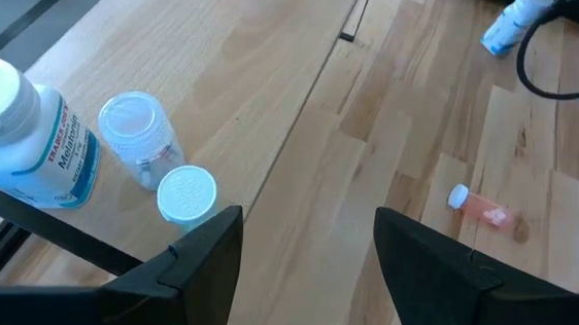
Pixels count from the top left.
What depth would a depth sensor at the camera report for the spot at pixel (x=199, y=273)? 2.5 inches
What depth would a depth sensor at the camera report for the spot at pixel (x=165, y=237)? 7.7 inches
What depth would a depth sensor at the camera report for the spot at pixel (x=365, y=87)? 17.6 inches
What depth would a depth sensor at the camera report for the spot at pixel (x=9, y=77)? 5.6 inches
